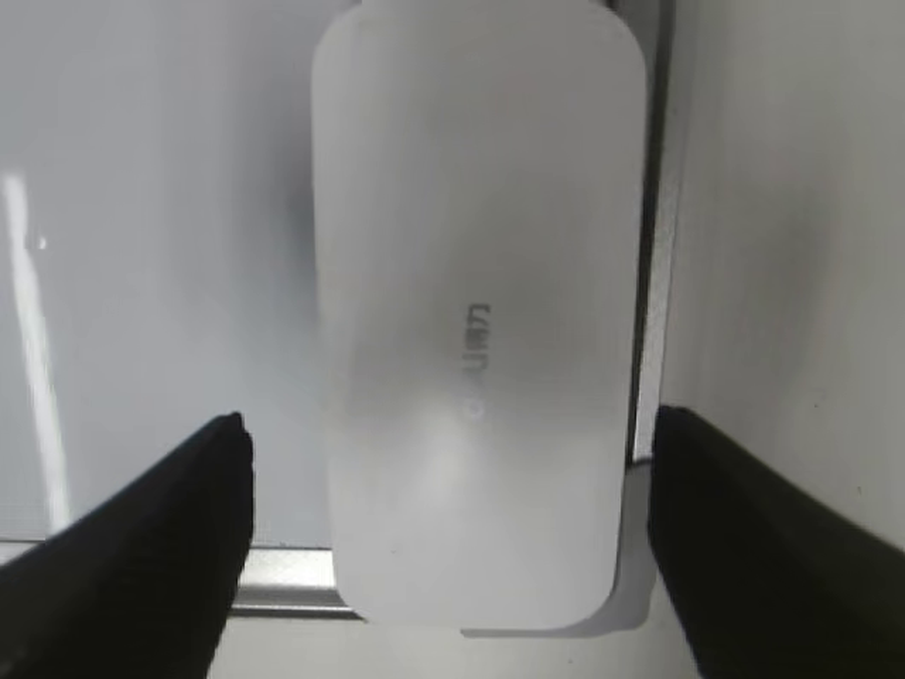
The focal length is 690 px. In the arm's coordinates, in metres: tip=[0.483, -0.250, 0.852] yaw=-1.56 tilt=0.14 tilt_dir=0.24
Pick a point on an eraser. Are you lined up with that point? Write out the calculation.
Eraser: pixel (475, 326)
Going straight down, the gripper lands at: (450, 394)
Error right in the picture ≈ 0.005 m
Error up in the picture ≈ 0.016 m
Picture right, in the arm's axes = (cos(yaw), sin(yaw)) = (cos(-1.56), sin(-1.56)) = (0.011, -1.000)
Picture up, in the arm's axes = (-sin(yaw), cos(yaw)) = (1.000, 0.011)
Move = error right × picture right + error up × picture up = 0.005 × (0.011, -1.000) + 0.016 × (1.000, 0.011) = (0.016, -0.005) m
Goal = tip + move = (0.483, -0.250) + (0.016, -0.005) = (0.499, -0.255) m
Length of the move = √(0.016² + (-0.005)²) = 0.017 m
Lined up (within 0.02 m)? 0.017 < 0.02, so yes
